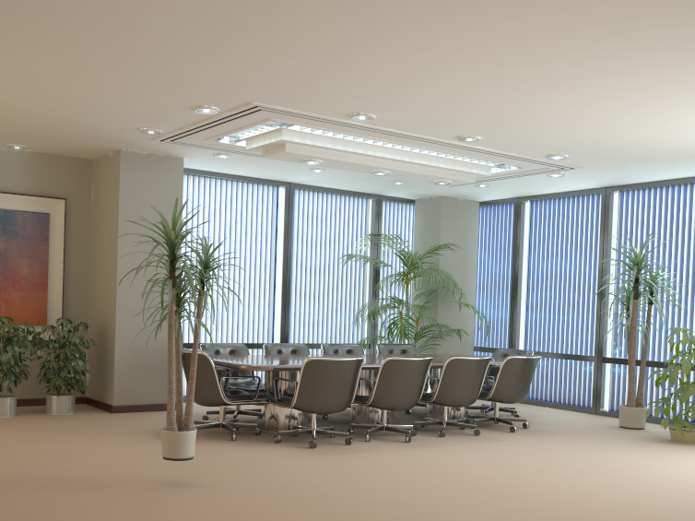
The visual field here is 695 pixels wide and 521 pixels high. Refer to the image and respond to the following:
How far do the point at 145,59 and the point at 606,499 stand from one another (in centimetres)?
459

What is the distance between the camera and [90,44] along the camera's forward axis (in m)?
5.62

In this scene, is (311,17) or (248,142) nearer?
(311,17)

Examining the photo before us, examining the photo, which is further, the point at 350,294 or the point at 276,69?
the point at 350,294

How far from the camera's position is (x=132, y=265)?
30.9 feet

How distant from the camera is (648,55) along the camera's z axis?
5.55m

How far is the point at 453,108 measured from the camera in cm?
708

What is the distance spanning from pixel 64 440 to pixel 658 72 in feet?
19.0

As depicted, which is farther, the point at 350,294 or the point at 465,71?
the point at 350,294

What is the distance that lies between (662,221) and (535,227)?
205 centimetres

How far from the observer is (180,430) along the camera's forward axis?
573 cm

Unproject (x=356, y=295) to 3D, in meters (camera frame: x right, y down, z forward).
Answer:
(0.13, 0.53, 12.31)

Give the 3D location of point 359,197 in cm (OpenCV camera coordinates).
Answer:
(17, -94, 1240)

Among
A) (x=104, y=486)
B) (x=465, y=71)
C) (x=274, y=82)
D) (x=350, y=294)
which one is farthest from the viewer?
(x=350, y=294)

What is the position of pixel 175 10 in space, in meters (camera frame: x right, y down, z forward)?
(-1.02, -1.48, 4.94)

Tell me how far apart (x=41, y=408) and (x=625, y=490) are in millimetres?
6531

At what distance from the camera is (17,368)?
373 inches

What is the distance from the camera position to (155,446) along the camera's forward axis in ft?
23.5

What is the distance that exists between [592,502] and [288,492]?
2.16 meters

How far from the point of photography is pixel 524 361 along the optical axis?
895 cm

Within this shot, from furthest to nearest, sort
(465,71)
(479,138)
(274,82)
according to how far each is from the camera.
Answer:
(479,138) → (274,82) → (465,71)

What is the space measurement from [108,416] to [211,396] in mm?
1938

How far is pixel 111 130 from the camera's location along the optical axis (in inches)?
330
